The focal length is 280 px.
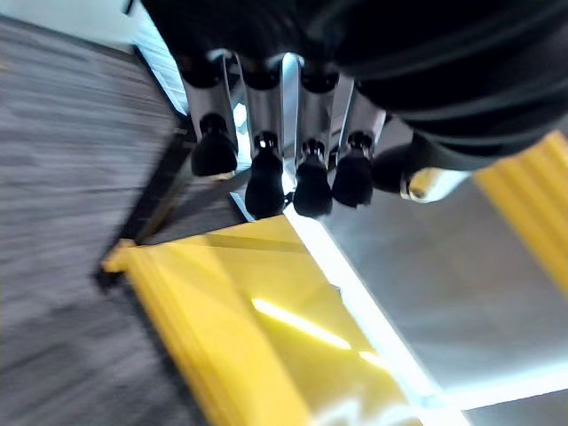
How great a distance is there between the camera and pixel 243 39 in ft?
0.198

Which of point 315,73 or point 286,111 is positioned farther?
point 286,111

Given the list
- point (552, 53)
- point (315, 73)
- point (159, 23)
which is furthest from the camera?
point (315, 73)

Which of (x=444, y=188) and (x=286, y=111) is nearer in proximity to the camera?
(x=444, y=188)

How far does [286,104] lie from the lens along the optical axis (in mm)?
137

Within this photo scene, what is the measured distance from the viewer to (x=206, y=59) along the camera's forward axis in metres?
0.079

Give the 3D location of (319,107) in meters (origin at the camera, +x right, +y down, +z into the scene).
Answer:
(0.011, -0.045, 0.103)

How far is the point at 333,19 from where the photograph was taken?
50 mm

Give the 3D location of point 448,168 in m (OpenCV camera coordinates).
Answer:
(0.051, -0.020, 0.089)

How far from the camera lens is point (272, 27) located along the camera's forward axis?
54 millimetres

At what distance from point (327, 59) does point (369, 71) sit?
1.5cm

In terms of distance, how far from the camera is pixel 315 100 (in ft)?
0.326

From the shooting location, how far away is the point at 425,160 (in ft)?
0.301

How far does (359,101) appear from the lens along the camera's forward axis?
3.70 inches

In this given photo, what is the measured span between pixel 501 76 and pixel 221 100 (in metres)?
0.087

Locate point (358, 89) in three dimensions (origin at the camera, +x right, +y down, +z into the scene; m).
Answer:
(0.016, -0.033, 0.065)

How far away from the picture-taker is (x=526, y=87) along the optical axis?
0.155 feet

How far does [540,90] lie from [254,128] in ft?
0.294

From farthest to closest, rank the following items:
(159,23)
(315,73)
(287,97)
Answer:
(287,97) → (315,73) → (159,23)

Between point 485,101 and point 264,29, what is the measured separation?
4.4 cm

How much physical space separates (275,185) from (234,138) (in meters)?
0.028

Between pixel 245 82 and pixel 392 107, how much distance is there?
58 mm

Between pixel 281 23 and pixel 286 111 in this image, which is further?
pixel 286 111
